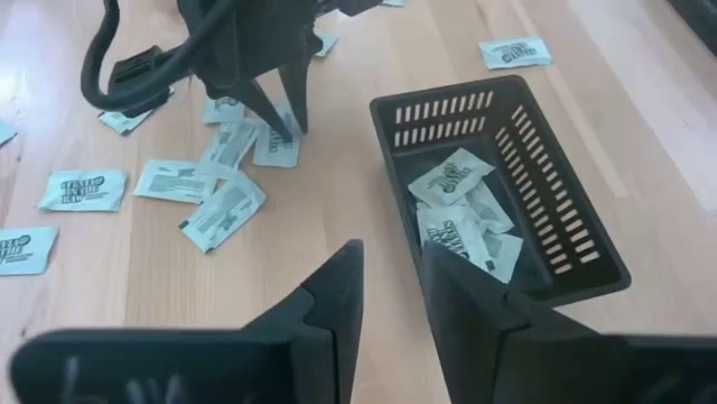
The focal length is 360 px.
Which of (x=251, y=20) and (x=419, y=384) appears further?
(x=419, y=384)

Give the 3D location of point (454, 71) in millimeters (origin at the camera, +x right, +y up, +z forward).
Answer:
(89, 122, 331)

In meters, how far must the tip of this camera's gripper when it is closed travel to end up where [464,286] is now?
0.04

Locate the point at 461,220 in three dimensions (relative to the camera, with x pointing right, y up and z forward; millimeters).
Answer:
(70, -11, 245)

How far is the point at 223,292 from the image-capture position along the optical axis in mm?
249

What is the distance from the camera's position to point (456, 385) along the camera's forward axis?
3.10 inches

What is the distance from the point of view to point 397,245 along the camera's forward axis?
0.862 feet

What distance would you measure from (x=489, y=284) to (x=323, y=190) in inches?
8.46

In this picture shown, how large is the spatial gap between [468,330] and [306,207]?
214mm

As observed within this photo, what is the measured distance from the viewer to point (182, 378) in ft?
0.11

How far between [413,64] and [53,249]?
330mm

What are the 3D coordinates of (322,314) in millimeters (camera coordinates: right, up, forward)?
(-6, -19, 61)

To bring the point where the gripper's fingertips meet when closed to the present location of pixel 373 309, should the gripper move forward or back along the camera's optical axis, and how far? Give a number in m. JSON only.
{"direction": "forward", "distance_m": 0.135}

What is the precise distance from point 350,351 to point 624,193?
0.29m

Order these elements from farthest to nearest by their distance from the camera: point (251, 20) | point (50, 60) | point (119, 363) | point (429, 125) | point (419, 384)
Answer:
point (50, 60) > point (429, 125) > point (419, 384) > point (251, 20) > point (119, 363)

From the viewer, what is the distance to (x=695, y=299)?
247mm

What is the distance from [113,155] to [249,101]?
0.14 m

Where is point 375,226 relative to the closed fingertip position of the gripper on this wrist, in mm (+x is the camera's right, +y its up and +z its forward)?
(3, 2, 159)

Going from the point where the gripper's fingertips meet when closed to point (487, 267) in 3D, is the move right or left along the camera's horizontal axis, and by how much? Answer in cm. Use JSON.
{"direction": "right", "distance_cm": 7.1}

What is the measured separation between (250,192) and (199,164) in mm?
52

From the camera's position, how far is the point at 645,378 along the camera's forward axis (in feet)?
0.12

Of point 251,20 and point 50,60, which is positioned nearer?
point 251,20

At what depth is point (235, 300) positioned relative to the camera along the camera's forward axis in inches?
9.73

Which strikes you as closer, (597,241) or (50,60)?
(597,241)

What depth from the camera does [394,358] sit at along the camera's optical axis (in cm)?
23.1

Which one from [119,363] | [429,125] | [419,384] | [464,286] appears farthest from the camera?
[429,125]

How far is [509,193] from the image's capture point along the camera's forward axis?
27.6cm
